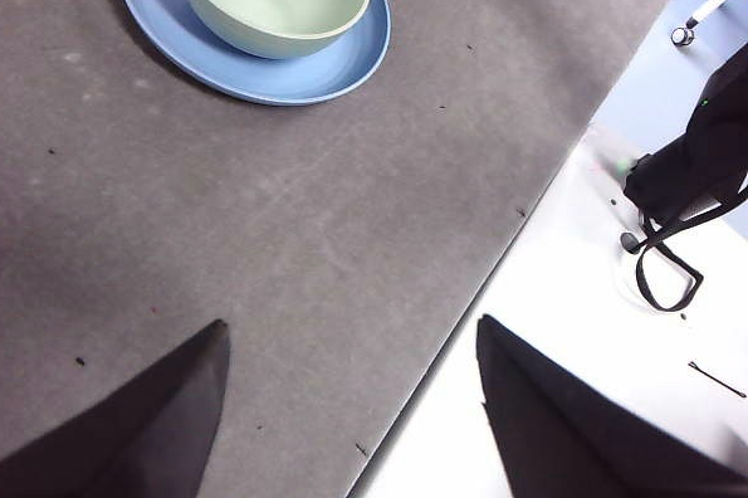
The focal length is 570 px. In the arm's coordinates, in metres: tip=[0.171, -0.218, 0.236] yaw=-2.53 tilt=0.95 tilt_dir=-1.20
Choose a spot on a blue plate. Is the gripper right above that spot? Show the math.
Blue plate: pixel (316, 77)
Spot straight below the gripper: (225, 460)
Offset right in the picture ≈ 0.034 m
Offset up in the picture ≈ 0.263 m
Picture right, in the arm's axes = (cos(yaw), sin(yaw)) = (cos(-2.53), sin(-2.53)) = (-0.819, -0.574)
Picture up, in the arm's axes = (-sin(yaw), cos(yaw)) = (0.574, -0.819)
Move = offset right · picture right + offset up · picture up = 0.034 · (-0.819, -0.574) + 0.263 · (0.574, -0.819) = (0.123, -0.235) m
New position = tip + move = (0.171, -0.218) + (0.123, -0.235) = (0.294, -0.453) m
Distance to move = √(0.123² + (-0.235)²) = 0.265 m
Lined up (within 0.02 m)? 0.265 ≥ 0.02, so no
